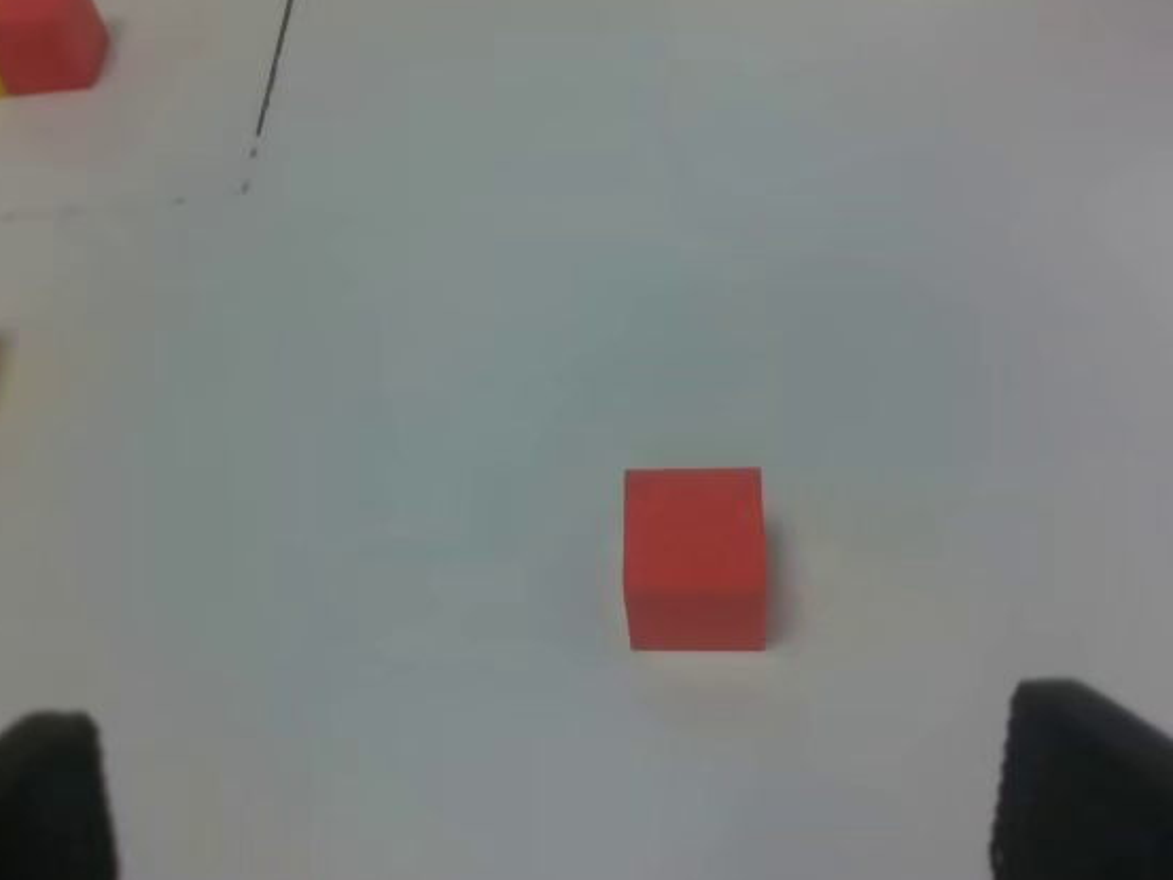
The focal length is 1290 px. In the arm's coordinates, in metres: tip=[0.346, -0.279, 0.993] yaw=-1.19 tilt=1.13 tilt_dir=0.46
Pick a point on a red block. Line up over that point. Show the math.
Red block: at (694, 571)
Going straight down, the gripper lands: below the image
Gap right in the image: about 0.031 m
Gap up in the image: about 0.155 m
Image right, in the arm's axes = (cos(yaw), sin(yaw)) = (cos(-1.19), sin(-1.19)) = (0.372, -0.928)
Image up, in the arm's axes = (-sin(yaw), cos(yaw)) = (0.928, 0.372)
Move = gap right * image right + gap up * image up = 0.031 * (0.372, -0.928) + 0.155 * (0.928, 0.372) = (0.155, 0.029) m
New position = tip + move = (0.346, -0.279) + (0.155, 0.029) = (0.501, -0.250) m
Distance to move = sqrt(0.155^2 + 0.029^2) = 0.158 m
Lined up already (within 0.02 m)? 0.158 >= 0.02, so no
